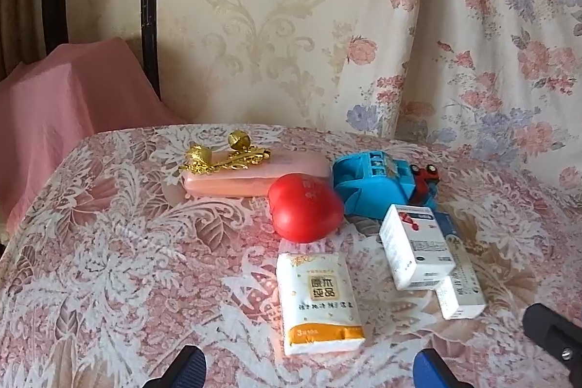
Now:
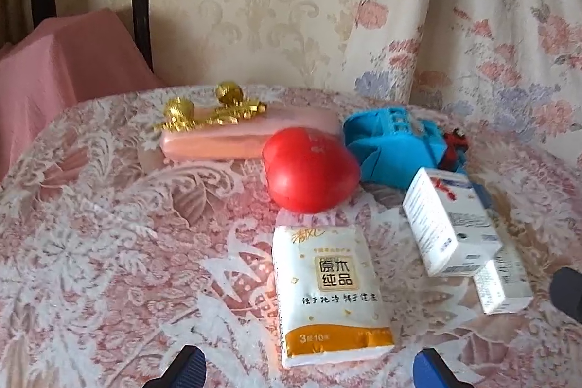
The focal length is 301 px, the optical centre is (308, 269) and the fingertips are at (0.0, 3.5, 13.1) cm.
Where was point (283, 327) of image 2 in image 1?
[285, 327]
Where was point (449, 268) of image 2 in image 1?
[413, 283]
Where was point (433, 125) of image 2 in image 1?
[407, 164]
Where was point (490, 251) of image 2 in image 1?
[446, 269]
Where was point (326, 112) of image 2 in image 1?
[319, 155]
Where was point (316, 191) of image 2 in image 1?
[309, 226]
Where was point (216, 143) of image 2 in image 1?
[230, 183]
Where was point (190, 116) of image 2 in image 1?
[209, 162]
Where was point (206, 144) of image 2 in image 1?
[222, 184]
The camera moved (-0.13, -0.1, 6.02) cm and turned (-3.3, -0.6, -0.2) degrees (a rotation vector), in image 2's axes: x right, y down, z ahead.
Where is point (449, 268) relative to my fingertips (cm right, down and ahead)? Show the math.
Same point in image 1: (413, 283)
Lens distortion: too large to triangulate
Estimated depth: about 17.8 cm
Right of the camera: about 9.1 cm
Down from the camera: about -0.1 cm
From the fingertips = (right, down, depth) - fingertips = (9.1, -0.1, 17.8) - (0.0, 3.5, 13.1) = (9.1, -3.6, 4.7) cm
Would the fingertips close on that exact spot? no
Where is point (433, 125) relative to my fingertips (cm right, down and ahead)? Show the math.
Same point in image 1: (407, 164)
Lens distortion: too large to triangulate
Estimated depth: about 21.7 cm
Right of the camera: about 10.6 cm
Down from the camera: about -12.2 cm
From the fingertips = (right, down, depth) - fingertips = (10.6, -12.2, 21.7) - (0.0, 3.5, 13.1) = (10.6, -15.7, 8.6) cm
Would the fingertips close on that exact spot? no
